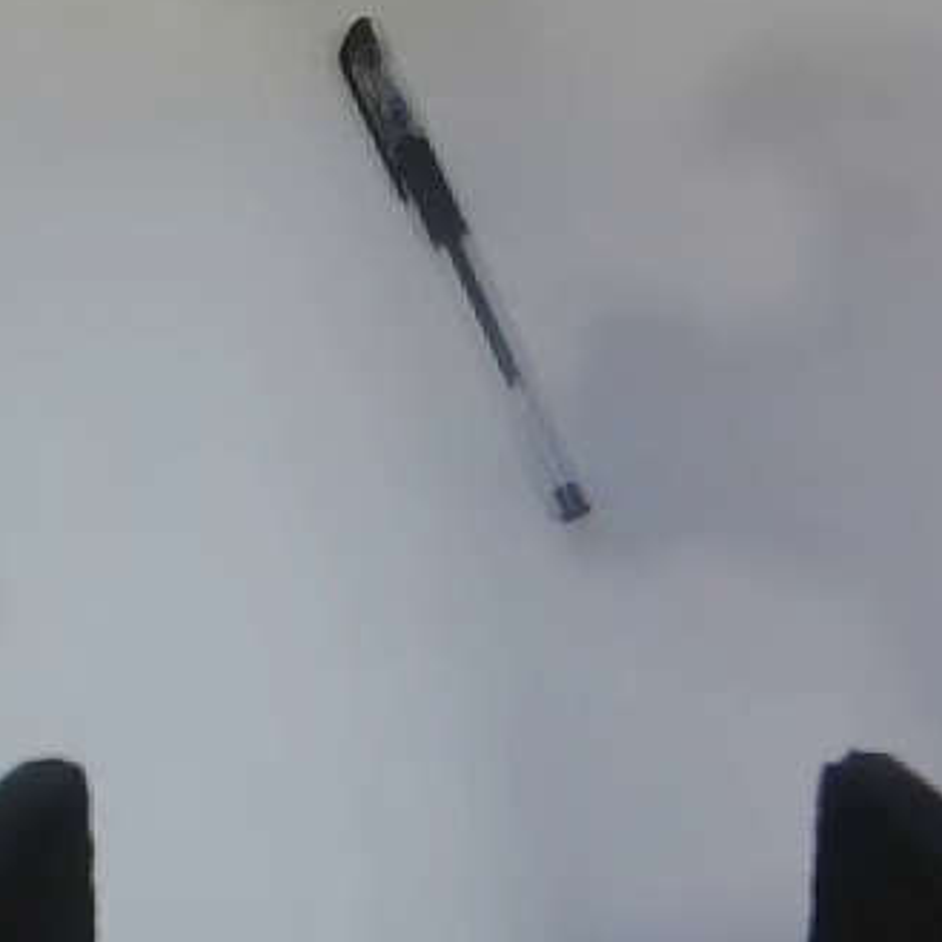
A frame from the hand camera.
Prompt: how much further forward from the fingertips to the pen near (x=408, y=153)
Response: 28.9 centimetres.

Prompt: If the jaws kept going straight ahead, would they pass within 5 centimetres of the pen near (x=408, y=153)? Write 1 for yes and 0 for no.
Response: 1

